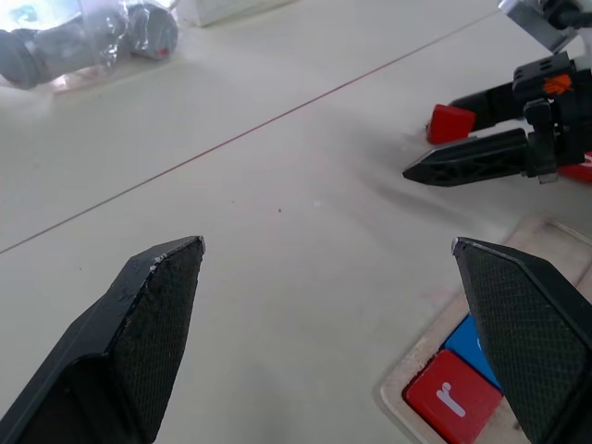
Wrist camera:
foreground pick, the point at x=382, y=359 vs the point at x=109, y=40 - The point at x=382, y=359
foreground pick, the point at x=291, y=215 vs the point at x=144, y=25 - The point at x=291, y=215
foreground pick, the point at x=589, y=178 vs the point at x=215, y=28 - The point at x=589, y=178
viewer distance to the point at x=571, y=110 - 19 cm
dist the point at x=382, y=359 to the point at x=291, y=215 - 11 cm
